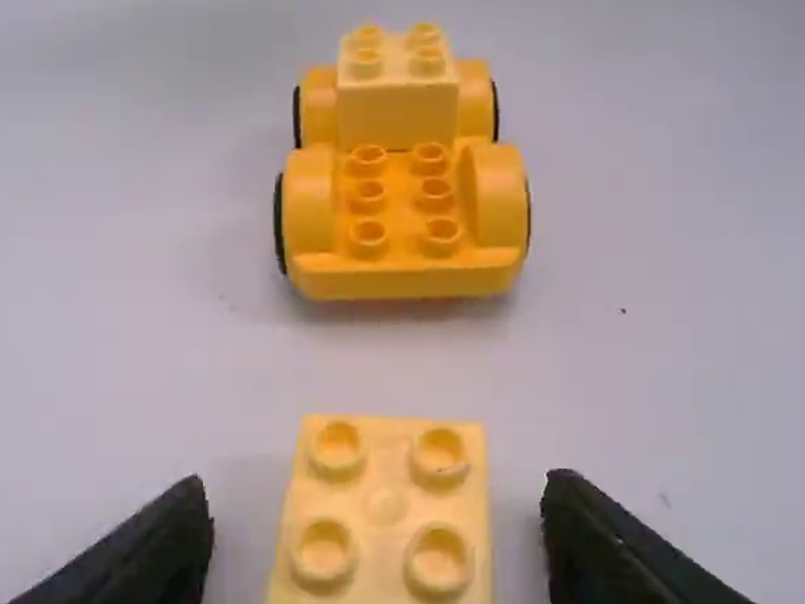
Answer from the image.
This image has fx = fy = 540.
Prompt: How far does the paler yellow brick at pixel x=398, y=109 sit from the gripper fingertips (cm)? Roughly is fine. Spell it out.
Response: Ten centimetres.

